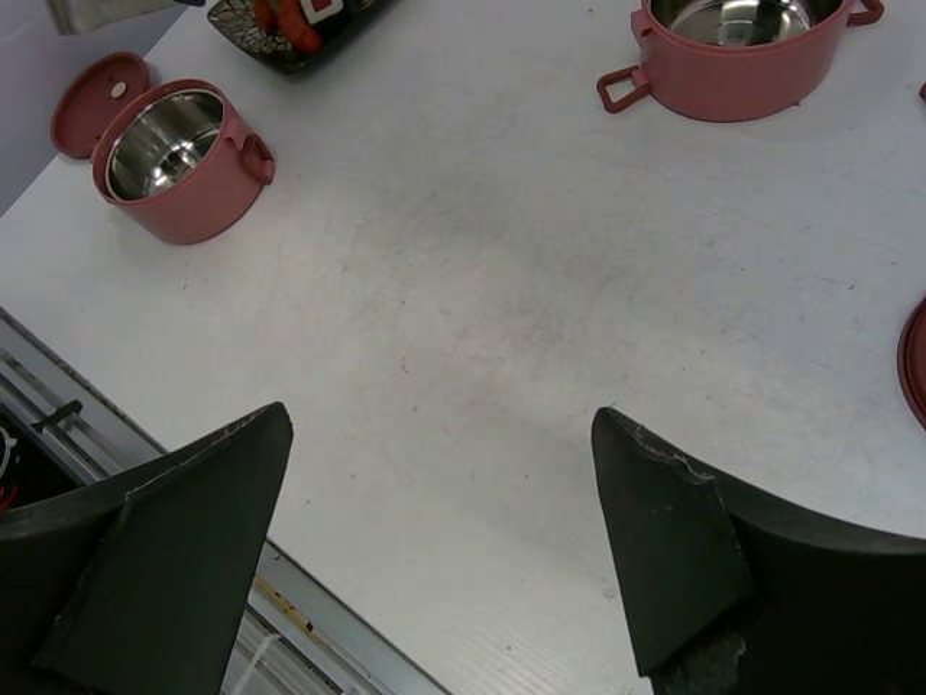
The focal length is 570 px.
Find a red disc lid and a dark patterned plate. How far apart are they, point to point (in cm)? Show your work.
Red disc lid: at (117, 78), depth ~ 66.8 cm
Dark patterned plate: at (268, 49), depth ~ 60.7 cm
Difference in the image plane ~ 20.2 cm
Depth difference = 66.8 - 60.7 = 6.1 cm
Straight-line distance = sqrt(difference in the image plane**2 + depth difference**2) = sqrt(20.2**2 + 6.1**2) = 21.1 cm
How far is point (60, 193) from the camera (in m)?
0.636
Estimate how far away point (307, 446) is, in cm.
42.7
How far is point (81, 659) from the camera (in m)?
0.071
